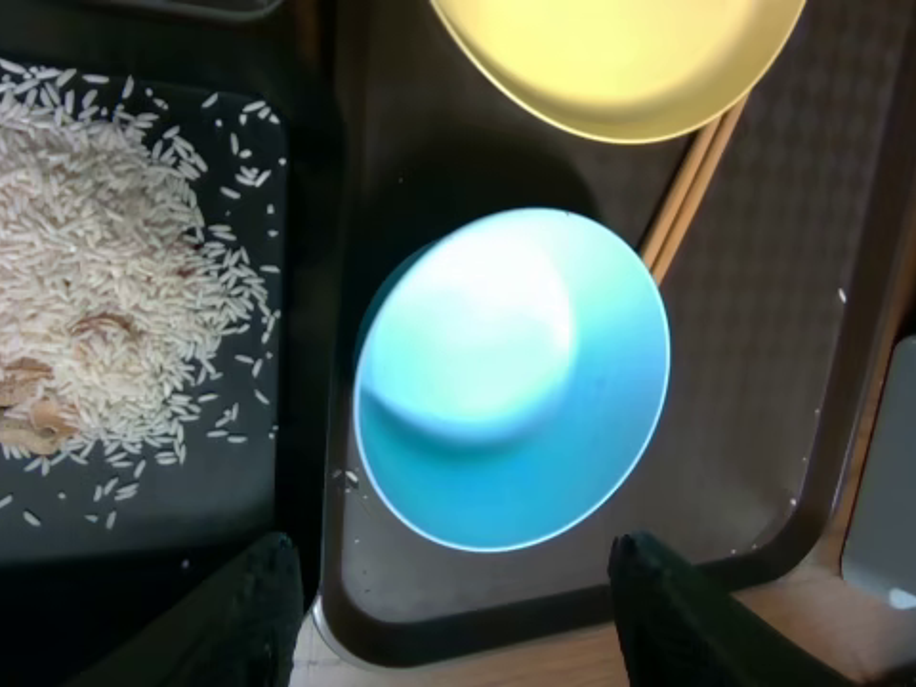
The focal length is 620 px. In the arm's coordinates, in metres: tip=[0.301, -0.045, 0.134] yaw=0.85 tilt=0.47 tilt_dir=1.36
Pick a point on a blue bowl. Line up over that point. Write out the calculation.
Blue bowl: pixel (516, 355)
Going straight down, the gripper lands at: (290, 358)
Error right in the image ≈ 0.090 m
Error up in the image ≈ -0.007 m
Image right, in the arm's axes = (cos(yaw), sin(yaw)) = (cos(0.85), sin(0.85)) = (0.660, 0.751)
Image up, in the arm's axes = (-sin(yaw), cos(yaw)) = (-0.751, 0.660)
Move = error right * image right + error up * image up = 0.090 * (0.660, 0.751) + (-0.007) * (-0.751, 0.660) = (0.065, 0.063) m
Target = tip + move = (0.301, -0.045) + (0.065, 0.063) = (0.366, 0.018) m
Distance to move = sqrt(0.065^2 + 0.063^2) = 0.091 m
Lined up before the move (within 0.02 m)? 0.091 >= 0.02, so no
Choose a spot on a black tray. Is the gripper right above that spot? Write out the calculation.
Black tray: pixel (775, 289)
Going straight down, the gripper lands at: (290, 358)
Error right in the image ≈ 0.241 m
Error up in the image ≈ 0.012 m
Image right, in the arm's axes = (cos(yaw), sin(yaw)) = (cos(0.85), sin(0.85)) = (0.660, 0.751)
Image up, in the arm's axes = (-sin(yaw), cos(yaw)) = (-0.751, 0.660)
Move = error right * image right + error up * image up = 0.241 * (0.660, 0.751) + 0.012 * (-0.751, 0.660) = (0.150, 0.189) m
Target = tip + move = (0.301, -0.045) + (0.150, 0.189) = (0.451, 0.144) m
Distance to move = sqrt(0.150^2 + 0.189^2) = 0.241 m
Lined up (within 0.02 m)? 0.241 >= 0.02, so no
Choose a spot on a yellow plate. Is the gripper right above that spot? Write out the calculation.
Yellow plate: pixel (626, 69)
Going straight down, the gripper lands at: (290, 358)
Error right in the image ≈ 0.135 m
Error up in the image ≈ 0.105 m
Image right, in the arm's axes = (cos(yaw), sin(yaw)) = (cos(0.85), sin(0.85)) = (0.660, 0.751)
Image up, in the arm's axes = (-sin(yaw), cos(yaw)) = (-0.751, 0.660)
Move = error right * image right + error up * image up = 0.135 * (0.660, 0.751) + 0.105 * (-0.751, 0.660) = (0.010, 0.171) m
Target = tip + move = (0.301, -0.045) + (0.010, 0.171) = (0.311, 0.126) m
Distance to move = sqrt(0.010^2 + 0.171^2) = 0.171 m
Lined up (within 0.02 m)? 0.171 >= 0.02, so no
